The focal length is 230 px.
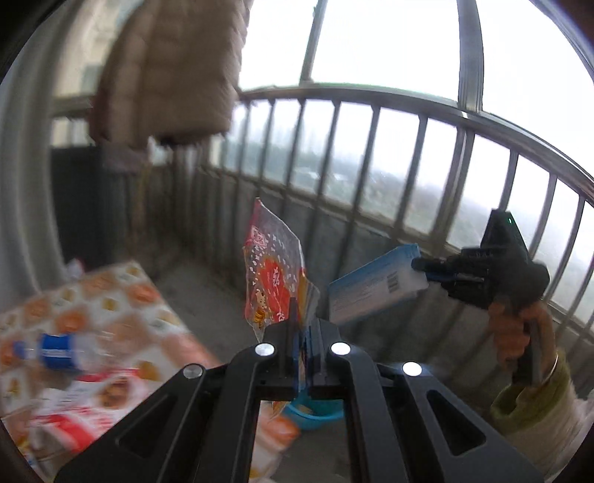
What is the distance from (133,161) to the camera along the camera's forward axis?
40.29 inches

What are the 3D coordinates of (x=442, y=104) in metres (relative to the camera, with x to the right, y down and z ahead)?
(0.408, -0.409, 0.447)

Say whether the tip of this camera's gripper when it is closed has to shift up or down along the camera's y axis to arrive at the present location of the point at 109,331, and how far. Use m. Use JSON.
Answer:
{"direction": "down", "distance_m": 0.107}

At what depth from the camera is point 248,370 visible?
67 millimetres

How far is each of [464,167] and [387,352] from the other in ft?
2.306

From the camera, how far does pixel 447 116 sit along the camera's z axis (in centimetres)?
46.7

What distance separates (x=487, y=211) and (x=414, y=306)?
39.9 cm

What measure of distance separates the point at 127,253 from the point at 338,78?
149.8cm

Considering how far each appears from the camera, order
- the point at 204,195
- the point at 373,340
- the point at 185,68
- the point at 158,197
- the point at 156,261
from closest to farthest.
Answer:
the point at 185,68 < the point at 373,340 < the point at 156,261 < the point at 204,195 < the point at 158,197

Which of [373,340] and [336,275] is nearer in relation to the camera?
[336,275]

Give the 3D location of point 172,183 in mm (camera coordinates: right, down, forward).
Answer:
(-948, -505, 1501)

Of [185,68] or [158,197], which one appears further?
[158,197]

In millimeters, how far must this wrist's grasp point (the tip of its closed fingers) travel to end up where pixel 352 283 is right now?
181

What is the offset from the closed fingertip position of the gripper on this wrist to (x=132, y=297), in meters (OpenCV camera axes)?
(-0.333, 0.062, 0.237)

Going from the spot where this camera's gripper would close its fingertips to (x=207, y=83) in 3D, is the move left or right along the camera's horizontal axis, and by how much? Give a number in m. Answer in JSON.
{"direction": "left", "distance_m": 0.301}

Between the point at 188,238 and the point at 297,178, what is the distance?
1.042m

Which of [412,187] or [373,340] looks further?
[373,340]

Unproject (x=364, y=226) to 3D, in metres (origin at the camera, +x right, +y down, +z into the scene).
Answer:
(0.219, -0.077, 0.721)

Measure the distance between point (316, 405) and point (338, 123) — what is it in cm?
95.1

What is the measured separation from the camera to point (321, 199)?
0.788 m

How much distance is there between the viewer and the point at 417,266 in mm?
228

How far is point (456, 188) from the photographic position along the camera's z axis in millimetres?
549

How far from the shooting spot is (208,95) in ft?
1.937

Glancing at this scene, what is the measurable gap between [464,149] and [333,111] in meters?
0.444

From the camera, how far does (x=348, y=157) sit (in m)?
0.689

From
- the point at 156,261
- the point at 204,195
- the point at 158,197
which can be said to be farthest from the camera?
the point at 158,197

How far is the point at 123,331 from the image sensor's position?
11.37 inches
